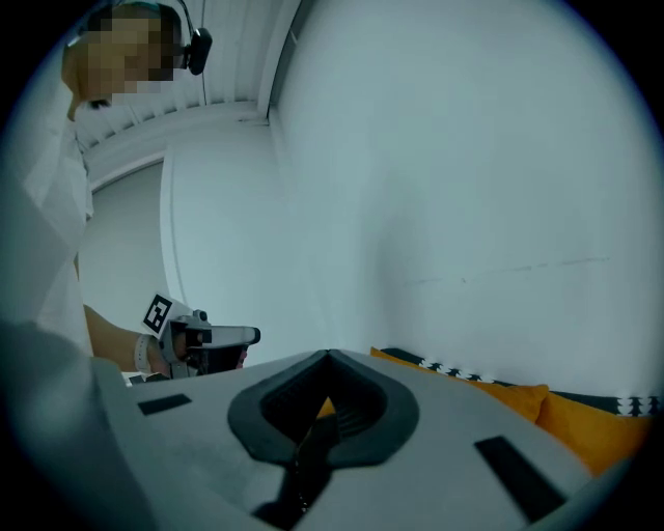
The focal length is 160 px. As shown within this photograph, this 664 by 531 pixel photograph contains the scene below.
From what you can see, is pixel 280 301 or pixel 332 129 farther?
pixel 280 301

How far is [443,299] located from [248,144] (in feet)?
5.623

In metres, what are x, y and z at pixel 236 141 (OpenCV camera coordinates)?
(-0.842, -1.104, 1.024)

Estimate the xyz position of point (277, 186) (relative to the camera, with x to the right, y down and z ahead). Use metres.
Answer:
(-0.442, -0.658, 1.146)

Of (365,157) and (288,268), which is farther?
(288,268)

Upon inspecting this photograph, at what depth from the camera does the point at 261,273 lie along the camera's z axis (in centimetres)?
103.9

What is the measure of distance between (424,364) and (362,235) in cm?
54.8

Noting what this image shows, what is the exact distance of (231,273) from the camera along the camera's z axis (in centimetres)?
95.9

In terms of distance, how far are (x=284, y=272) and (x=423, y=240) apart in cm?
92.3

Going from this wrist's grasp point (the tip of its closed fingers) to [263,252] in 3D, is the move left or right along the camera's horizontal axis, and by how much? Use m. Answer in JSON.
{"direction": "left", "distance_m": 0.484}

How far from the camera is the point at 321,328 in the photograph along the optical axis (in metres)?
1.140

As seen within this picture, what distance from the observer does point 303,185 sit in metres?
0.985

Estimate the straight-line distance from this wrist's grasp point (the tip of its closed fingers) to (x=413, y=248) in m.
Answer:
0.440

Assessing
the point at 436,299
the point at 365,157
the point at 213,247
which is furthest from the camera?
the point at 213,247

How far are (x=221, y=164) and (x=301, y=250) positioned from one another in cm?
97.8

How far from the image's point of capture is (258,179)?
1.091 meters

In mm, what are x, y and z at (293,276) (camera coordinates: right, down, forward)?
(-285, 64, 1118)

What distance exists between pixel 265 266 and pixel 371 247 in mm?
772

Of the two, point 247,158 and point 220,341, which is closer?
point 220,341

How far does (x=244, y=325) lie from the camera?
95.1cm

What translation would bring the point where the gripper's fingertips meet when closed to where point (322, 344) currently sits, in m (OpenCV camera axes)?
(-0.070, 0.535, 1.016)

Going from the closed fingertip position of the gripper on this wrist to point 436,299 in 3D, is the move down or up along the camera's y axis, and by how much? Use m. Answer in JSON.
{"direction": "down", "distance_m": 0.039}

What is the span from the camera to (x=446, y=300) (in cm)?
37.4

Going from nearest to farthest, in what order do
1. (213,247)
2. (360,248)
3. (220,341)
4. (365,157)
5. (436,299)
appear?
1. (220,341)
2. (436,299)
3. (365,157)
4. (360,248)
5. (213,247)

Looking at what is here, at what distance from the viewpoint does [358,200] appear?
2.025ft

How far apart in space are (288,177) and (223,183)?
0.514 m

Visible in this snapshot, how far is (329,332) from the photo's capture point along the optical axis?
1.114m
